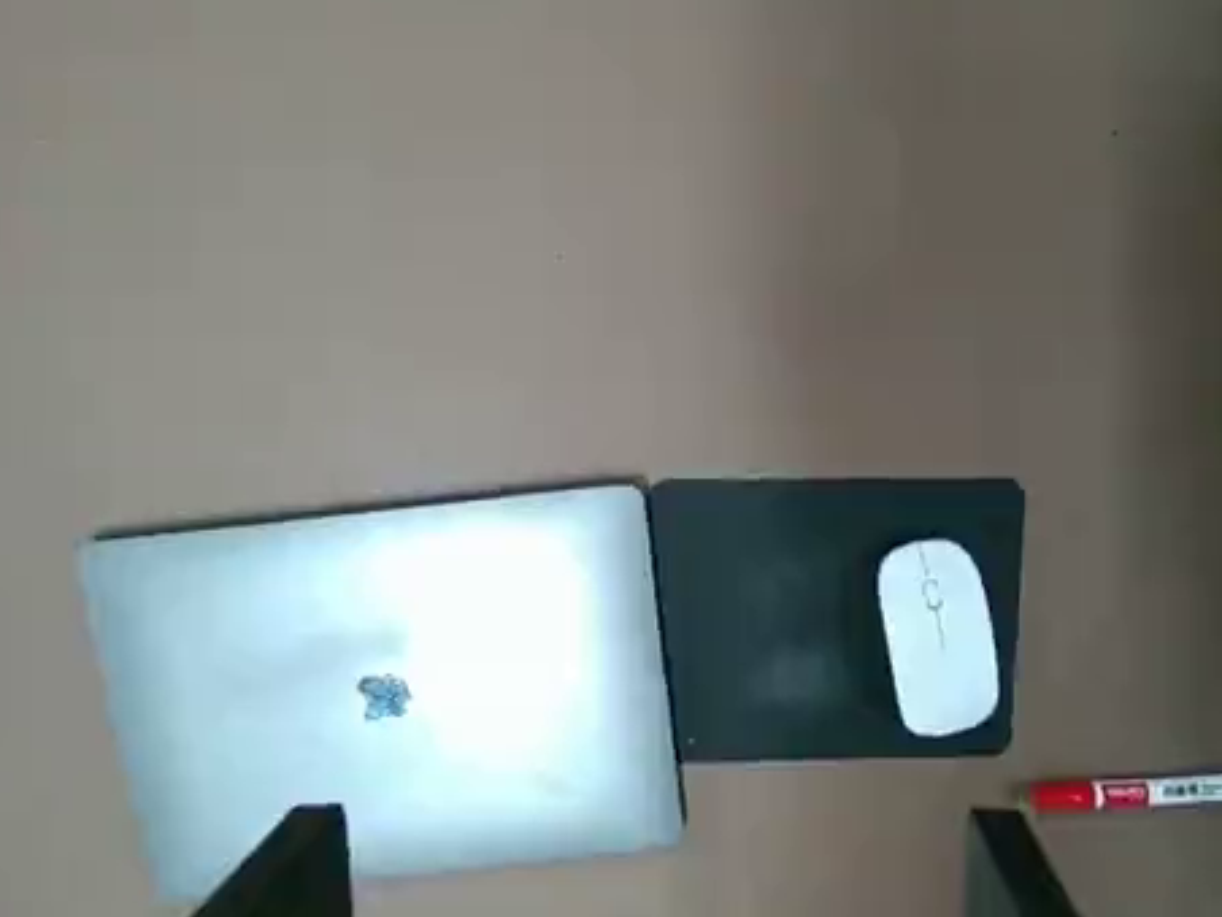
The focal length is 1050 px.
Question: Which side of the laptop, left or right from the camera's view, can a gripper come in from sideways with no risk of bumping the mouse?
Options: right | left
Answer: left

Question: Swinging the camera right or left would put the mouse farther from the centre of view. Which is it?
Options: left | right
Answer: left

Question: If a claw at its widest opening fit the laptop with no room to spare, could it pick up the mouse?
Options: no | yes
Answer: yes

